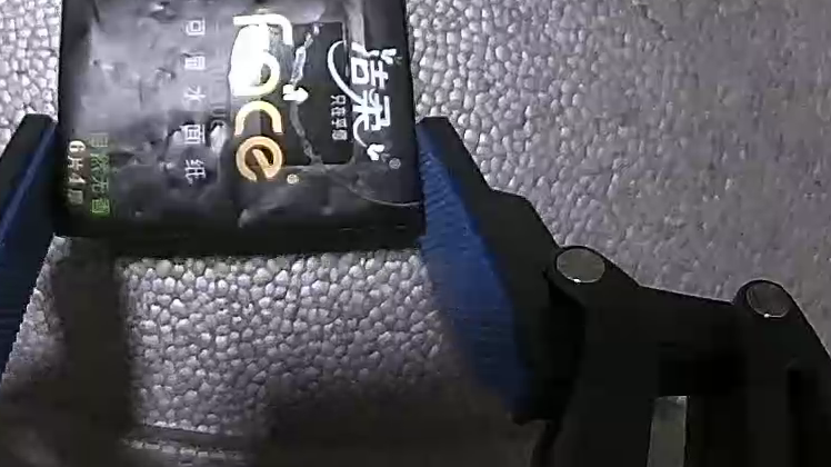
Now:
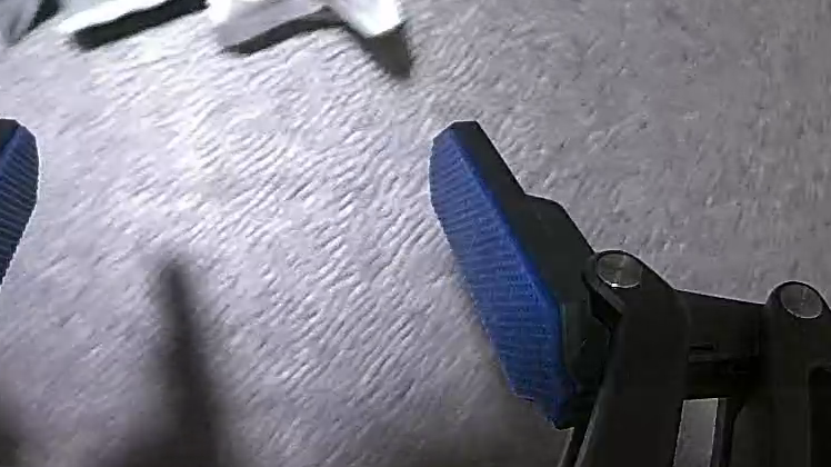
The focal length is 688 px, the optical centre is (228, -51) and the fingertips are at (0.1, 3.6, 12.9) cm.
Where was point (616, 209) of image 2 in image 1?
[782, 51]
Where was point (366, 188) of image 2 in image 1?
[530, 18]
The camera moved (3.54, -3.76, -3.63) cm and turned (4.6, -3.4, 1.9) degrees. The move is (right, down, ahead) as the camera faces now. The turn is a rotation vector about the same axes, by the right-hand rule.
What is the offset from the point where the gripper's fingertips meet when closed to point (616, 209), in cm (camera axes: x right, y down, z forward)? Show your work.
In image 1: (782, 51)
Lens distortion: too large to triangulate
Estimated depth ≈ 14.3 cm
Right of the camera ≈ 9.7 cm
Down from the camera ≈ 6.5 cm
From the fingertips = (right, down, depth) - fingertips = (9.7, 6.5, 14.3) - (0.1, 3.6, 12.9) = (9.6, 2.9, 1.4) cm
Between the fingers? no
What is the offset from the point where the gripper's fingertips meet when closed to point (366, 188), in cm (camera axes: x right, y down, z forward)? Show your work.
In image 1: (530, 18)
Lens distortion: significant, but it mostly cancels in the depth
Without the rotation = (530, 18) rotated by (-4.6, 3.4, -1.9) degrees = (587, 66)
Disparity in x = 587 - 366 = 221 px
Pixels from centre = 587 - 228 = 359 px
Depth = (focal length × move right - pixels from centre × move ahead) / disparity = (688 × 3.54 - 359 × (-3.63)) / 221 = (2435.52 - (-1303.17)) / 221 = 3738.69 / 221 = 16.9 cm
Right of the camera ≈ 3.6 cm
Down from the camera ≈ 6.2 cm
From the fingertips = (right, down, depth) - fingertips = (3.6, 6.2, 16.9) - (0.1, 3.6, 12.9) = (3.5, 2.6, 4.0) cm
Between the fingers? no
